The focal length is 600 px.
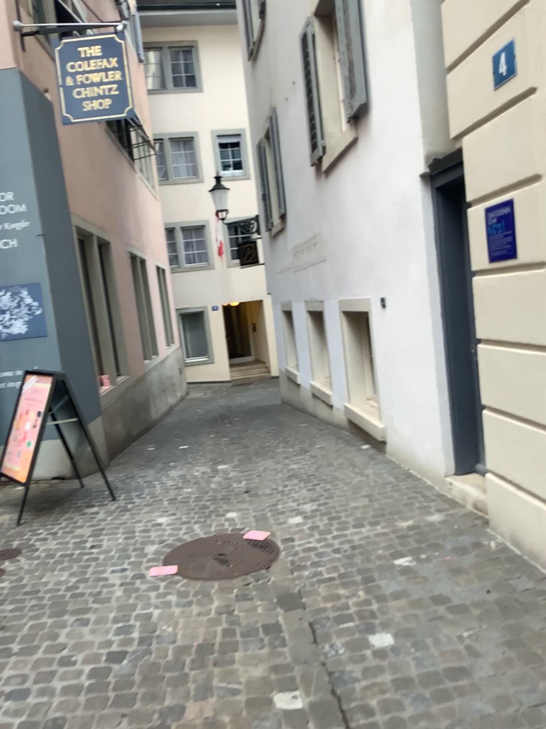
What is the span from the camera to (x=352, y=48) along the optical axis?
486 cm

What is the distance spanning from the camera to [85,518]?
4.41 metres

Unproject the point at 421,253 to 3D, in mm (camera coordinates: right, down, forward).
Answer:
(1016, -701, 4062)

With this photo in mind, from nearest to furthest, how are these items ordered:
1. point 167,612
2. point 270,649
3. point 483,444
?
point 270,649, point 167,612, point 483,444

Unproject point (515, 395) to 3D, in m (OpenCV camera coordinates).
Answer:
(1.20, 0.19, 2.95)

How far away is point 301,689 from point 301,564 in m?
1.10

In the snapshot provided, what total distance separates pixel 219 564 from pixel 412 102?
3155 mm

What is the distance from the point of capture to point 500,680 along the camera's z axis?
86.1 inches

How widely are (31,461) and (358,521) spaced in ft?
8.62

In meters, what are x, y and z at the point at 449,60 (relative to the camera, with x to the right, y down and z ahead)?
(0.95, -1.59, 3.20)

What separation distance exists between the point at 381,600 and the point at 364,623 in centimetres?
20

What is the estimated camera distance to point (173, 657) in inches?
101

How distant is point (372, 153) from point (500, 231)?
2.05m

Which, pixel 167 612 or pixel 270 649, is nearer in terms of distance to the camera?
pixel 270 649

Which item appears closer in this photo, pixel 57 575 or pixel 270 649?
pixel 270 649

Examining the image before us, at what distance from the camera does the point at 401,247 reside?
14.1 ft

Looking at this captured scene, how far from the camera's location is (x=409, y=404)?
4.60 metres

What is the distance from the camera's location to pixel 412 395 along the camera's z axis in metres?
4.52

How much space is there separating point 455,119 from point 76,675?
127 inches

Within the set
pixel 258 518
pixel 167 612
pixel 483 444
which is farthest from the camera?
pixel 258 518

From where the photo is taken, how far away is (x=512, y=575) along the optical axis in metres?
2.89

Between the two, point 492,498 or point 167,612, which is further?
point 492,498

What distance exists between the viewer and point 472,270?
312 centimetres
